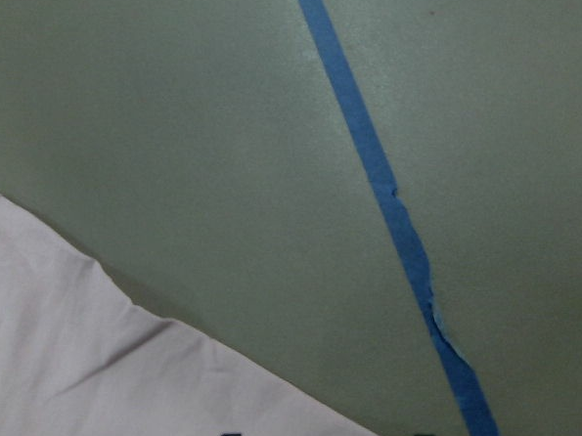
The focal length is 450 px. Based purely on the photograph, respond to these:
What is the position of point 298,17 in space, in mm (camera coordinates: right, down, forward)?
(4, -92, 206)

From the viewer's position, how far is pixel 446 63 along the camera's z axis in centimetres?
19.0

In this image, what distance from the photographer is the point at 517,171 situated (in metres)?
0.18

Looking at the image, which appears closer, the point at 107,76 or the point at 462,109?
the point at 462,109

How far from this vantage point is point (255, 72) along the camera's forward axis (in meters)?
0.20

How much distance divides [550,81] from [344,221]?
0.10 metres

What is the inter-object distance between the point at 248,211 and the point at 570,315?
12.9 cm

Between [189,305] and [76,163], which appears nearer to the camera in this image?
[189,305]

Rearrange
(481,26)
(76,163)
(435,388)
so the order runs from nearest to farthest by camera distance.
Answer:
1. (435,388)
2. (481,26)
3. (76,163)

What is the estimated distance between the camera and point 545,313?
166 millimetres

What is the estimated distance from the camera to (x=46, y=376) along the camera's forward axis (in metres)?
0.20

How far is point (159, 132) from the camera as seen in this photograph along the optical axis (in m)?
0.21

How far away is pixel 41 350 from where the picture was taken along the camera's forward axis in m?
0.20

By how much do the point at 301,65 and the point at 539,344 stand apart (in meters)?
0.15

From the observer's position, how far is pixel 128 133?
21.2 cm

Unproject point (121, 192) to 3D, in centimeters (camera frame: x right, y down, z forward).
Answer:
(-7.8, -1.2, 20.7)

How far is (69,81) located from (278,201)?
0.409ft

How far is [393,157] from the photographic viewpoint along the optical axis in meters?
0.19

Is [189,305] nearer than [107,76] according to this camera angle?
Yes

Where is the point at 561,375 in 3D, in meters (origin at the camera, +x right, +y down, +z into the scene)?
(0.096, 0.056, 0.162)

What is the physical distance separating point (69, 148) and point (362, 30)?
0.484ft

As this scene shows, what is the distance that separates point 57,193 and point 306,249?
0.402 feet

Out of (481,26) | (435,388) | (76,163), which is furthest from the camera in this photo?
(76,163)
